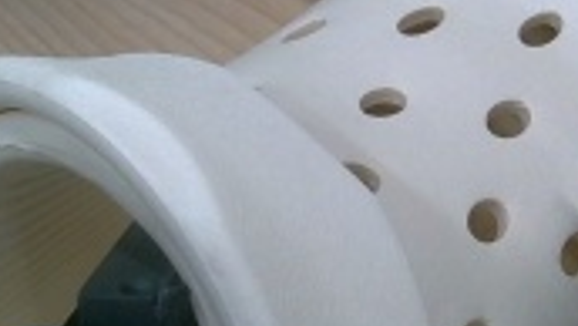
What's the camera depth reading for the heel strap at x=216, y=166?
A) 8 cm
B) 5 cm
A) 8 cm
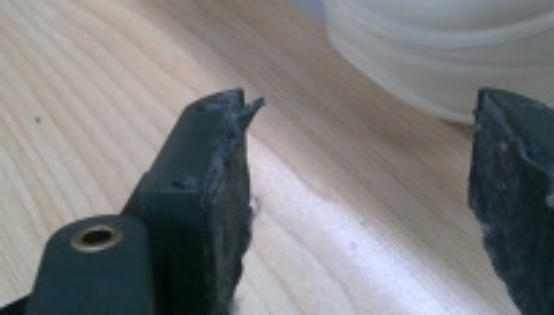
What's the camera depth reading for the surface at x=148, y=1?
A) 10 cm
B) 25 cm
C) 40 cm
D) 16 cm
B) 25 cm
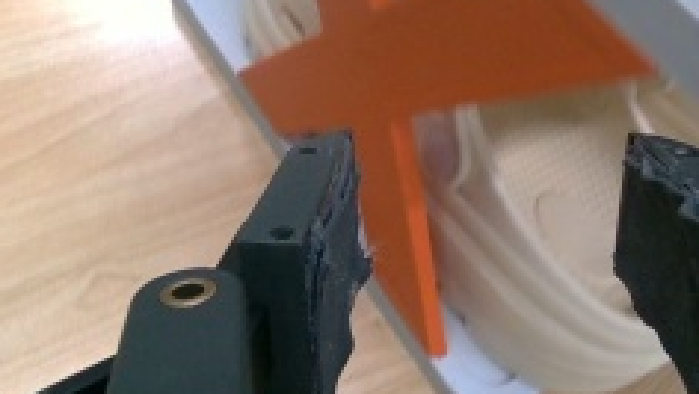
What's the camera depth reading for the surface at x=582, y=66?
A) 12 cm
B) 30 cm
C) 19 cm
A) 12 cm
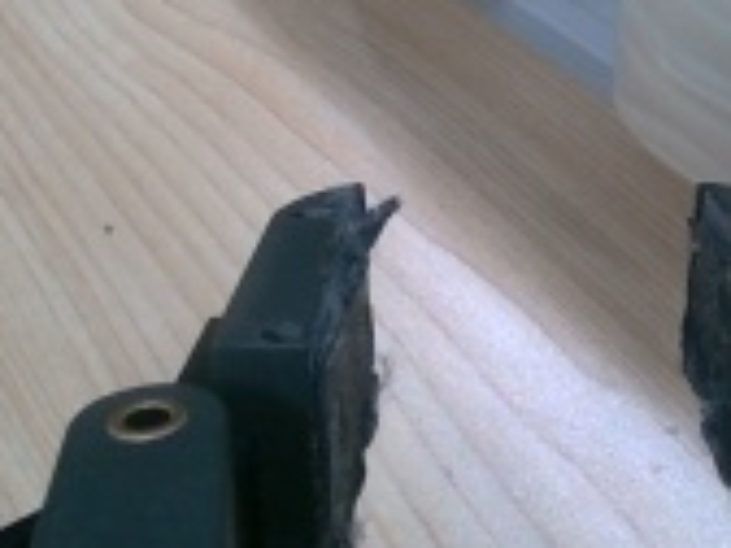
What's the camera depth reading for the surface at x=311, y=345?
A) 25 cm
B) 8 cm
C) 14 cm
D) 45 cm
B) 8 cm
